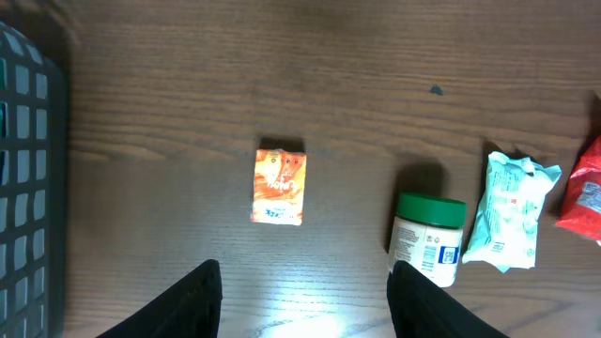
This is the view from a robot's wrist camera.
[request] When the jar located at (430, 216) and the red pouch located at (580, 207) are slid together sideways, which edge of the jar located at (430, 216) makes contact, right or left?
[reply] Right
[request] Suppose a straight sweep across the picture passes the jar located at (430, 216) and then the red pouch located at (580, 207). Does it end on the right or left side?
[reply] Right
